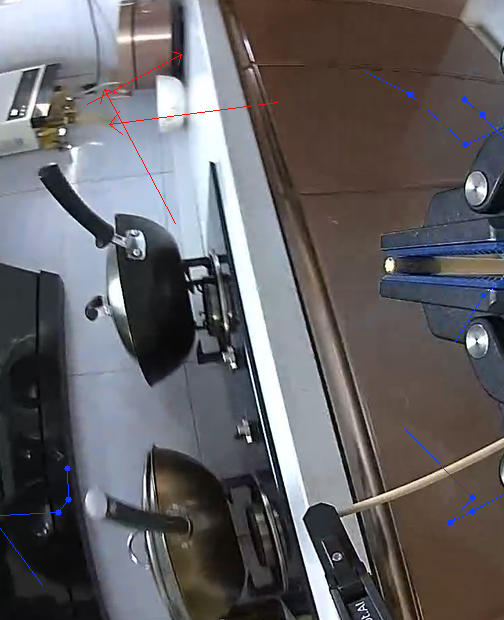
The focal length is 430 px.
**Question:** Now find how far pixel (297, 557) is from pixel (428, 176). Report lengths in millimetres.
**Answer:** 536

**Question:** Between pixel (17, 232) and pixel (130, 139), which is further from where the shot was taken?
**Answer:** pixel (130, 139)

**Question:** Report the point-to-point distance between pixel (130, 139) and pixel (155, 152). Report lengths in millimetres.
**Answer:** 105

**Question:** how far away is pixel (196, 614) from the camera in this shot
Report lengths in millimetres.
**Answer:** 484

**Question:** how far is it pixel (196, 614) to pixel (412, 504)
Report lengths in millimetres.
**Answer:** 353

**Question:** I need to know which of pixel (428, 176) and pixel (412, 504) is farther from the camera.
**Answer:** pixel (428, 176)

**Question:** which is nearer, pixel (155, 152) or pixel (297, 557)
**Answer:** pixel (297, 557)

